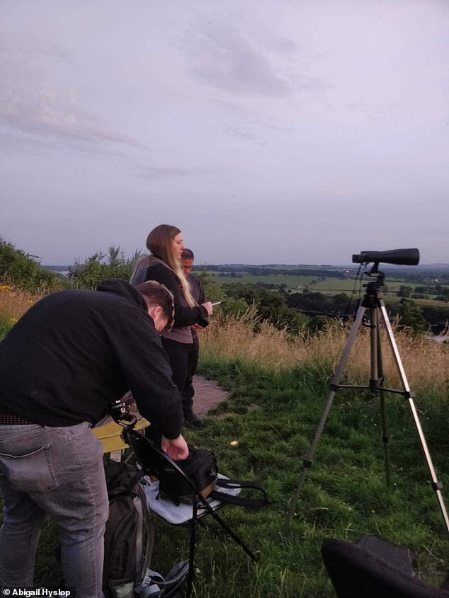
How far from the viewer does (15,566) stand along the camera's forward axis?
221 cm

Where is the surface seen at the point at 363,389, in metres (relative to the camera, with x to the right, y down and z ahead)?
(1.60, 1.04, 5.79)

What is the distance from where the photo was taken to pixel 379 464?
4.28 metres

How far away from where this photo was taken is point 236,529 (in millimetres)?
3256

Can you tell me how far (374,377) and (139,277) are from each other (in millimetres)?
2014

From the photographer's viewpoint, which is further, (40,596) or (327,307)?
(327,307)

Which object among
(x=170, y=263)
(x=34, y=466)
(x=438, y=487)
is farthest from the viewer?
(x=170, y=263)

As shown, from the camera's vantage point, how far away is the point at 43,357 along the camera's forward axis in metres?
1.90

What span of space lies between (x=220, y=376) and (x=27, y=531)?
5.11 m

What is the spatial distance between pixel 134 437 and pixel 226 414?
130 inches

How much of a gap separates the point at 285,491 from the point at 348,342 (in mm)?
1397

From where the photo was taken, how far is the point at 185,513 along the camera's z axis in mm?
2762

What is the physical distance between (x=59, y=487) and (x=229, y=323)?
27.0ft

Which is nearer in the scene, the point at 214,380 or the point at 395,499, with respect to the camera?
the point at 395,499

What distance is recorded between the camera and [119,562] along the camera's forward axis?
2.34 m

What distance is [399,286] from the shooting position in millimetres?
3738

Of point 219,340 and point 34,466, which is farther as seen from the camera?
point 219,340

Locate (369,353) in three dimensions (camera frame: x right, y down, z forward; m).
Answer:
(1.87, 0.70, 6.48)

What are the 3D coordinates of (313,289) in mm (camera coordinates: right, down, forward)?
(1825, -189, 10320)

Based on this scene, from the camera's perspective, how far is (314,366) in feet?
21.9

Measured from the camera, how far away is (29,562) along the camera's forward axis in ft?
7.36

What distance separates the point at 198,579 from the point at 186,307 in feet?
7.12

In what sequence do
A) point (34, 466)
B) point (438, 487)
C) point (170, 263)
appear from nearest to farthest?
point (34, 466) → point (438, 487) → point (170, 263)
